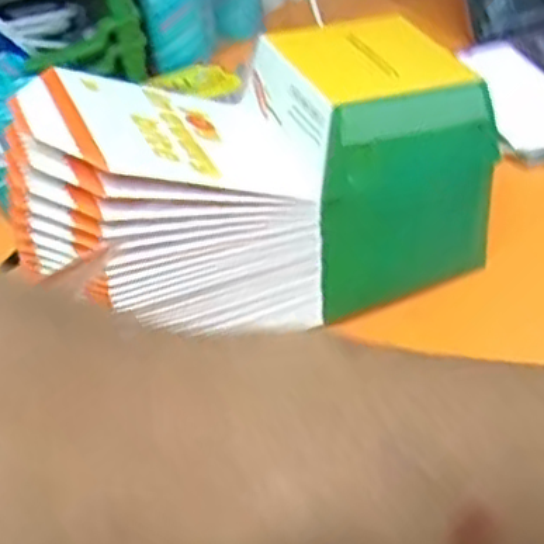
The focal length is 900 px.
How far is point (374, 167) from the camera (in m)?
0.447
